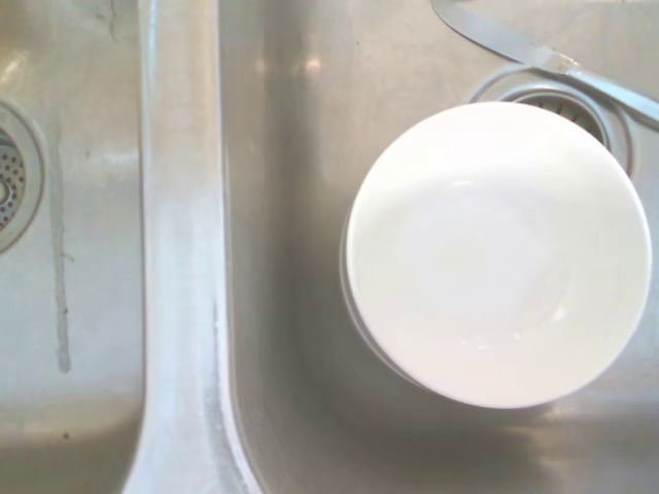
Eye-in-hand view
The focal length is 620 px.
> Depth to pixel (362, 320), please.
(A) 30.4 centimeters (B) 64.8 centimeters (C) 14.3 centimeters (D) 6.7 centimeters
(A)
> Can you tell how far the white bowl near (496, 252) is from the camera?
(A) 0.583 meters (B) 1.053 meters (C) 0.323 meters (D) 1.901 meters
(C)
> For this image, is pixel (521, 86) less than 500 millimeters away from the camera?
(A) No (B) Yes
(B)
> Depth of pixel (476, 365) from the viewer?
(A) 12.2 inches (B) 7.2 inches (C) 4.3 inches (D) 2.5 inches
(A)
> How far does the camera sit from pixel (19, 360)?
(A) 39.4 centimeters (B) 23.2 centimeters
(A)
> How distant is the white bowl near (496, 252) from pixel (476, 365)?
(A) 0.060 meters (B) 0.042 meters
(A)
